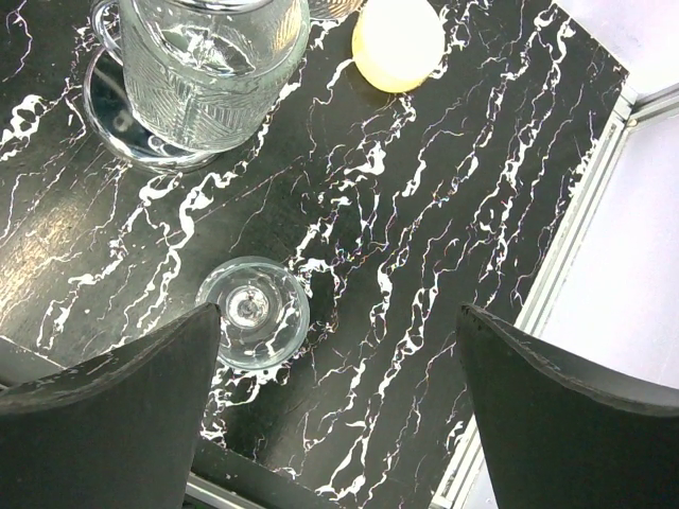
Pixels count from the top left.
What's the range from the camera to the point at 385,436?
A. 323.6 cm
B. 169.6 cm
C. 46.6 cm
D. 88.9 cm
C. 46.6 cm
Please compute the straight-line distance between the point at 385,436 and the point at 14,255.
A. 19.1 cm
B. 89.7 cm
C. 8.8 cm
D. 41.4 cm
D. 41.4 cm
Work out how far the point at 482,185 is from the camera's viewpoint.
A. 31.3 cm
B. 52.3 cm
B. 52.3 cm
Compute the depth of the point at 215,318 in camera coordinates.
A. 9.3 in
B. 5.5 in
B. 5.5 in
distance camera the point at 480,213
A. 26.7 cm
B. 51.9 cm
B. 51.9 cm
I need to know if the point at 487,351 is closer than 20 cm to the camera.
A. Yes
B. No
A. Yes
